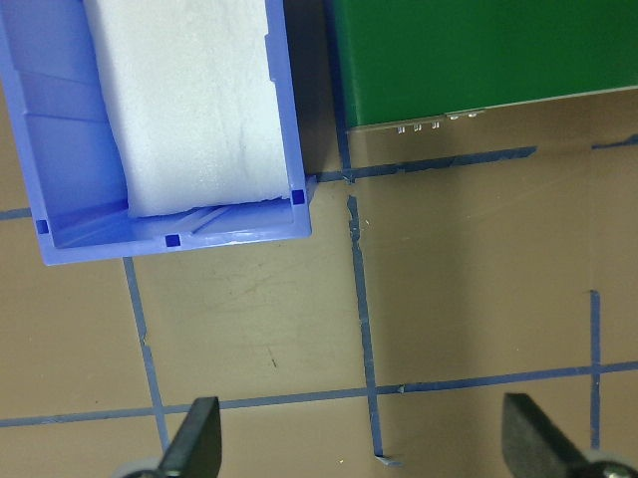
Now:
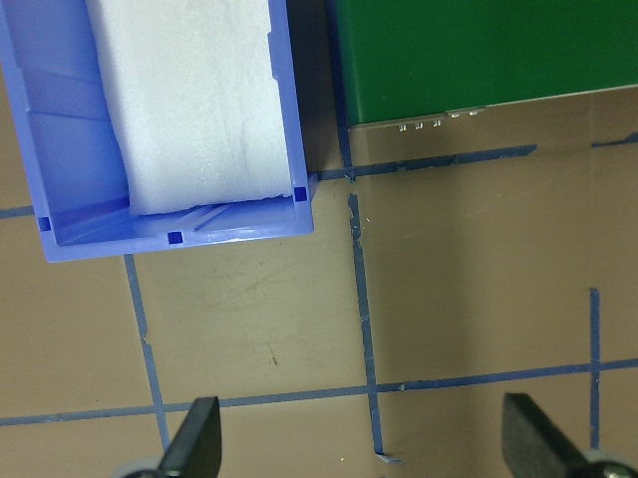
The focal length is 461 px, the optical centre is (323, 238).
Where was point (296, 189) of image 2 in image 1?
moved
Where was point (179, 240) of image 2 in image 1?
moved
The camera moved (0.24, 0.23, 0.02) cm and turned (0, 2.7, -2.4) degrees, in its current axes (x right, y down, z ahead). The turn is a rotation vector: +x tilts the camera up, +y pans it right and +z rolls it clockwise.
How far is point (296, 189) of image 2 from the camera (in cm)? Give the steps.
Match in image 1: it moved, so can't triangulate
Depth by eye ~ 33.6 cm
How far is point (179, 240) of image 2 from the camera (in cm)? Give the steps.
Match in image 1: it moved, so can't triangulate
Depth by eye ~ 33.9 cm
